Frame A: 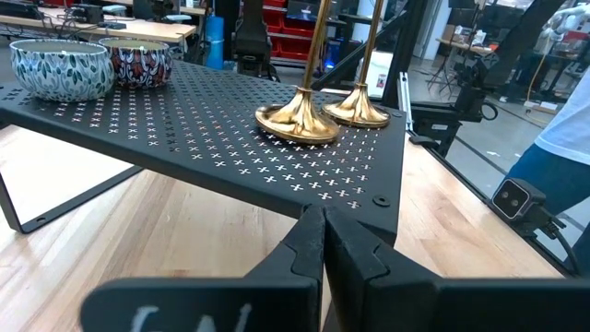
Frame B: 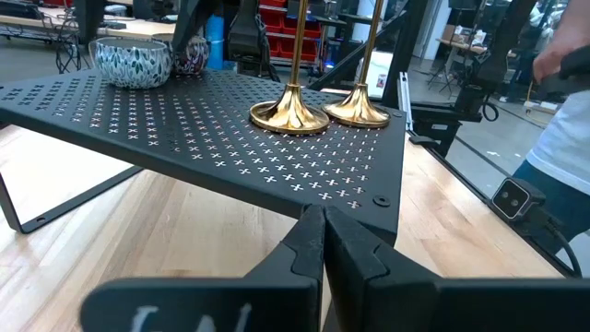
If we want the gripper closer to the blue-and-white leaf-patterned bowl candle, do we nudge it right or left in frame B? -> left
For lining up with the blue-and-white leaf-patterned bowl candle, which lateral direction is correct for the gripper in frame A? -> left
